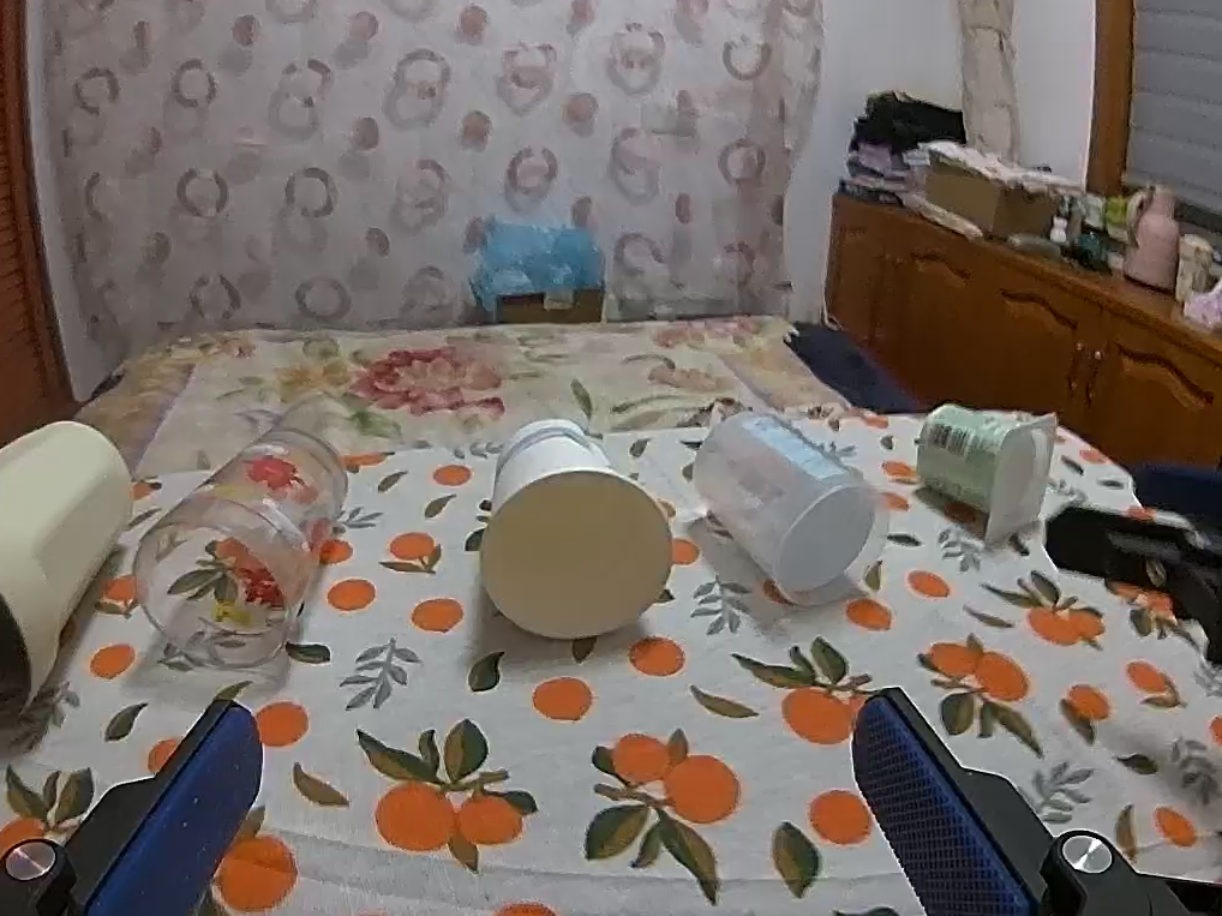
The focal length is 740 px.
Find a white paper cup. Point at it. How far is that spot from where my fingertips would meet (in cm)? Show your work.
Where the fingertips would meet: at (559, 686), depth: about 13.1 cm
White paper cup: at (576, 546), depth: about 26.3 cm
Ahead = object depth - fingertip depth = 26.3 - 13.1 = 13.2 cm
Right of the fingertips: about 0.6 cm
Down from the fingertips: about -1.6 cm
Straight-line distance = sqrt(ahead^2 + right^2 + down^2) = sqrt(13.2^2 + 0.6^2 + (-1.6)^2) = 13.3 cm
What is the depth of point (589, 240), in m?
2.070
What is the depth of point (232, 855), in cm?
18.7
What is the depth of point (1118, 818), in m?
0.185
